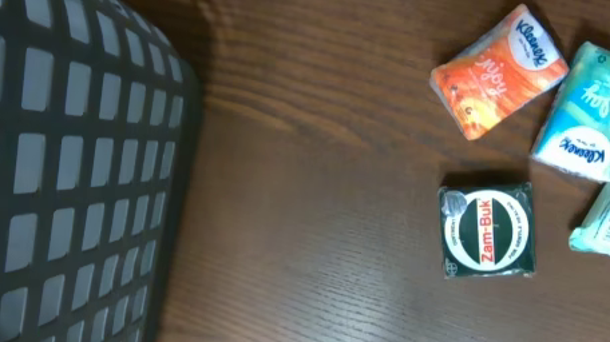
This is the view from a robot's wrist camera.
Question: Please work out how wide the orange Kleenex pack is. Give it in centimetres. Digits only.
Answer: 5.0

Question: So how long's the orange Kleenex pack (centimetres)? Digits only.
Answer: 7.4

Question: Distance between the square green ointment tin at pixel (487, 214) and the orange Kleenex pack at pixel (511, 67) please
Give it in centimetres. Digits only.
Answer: 9.4

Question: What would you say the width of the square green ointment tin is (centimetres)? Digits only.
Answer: 6.0

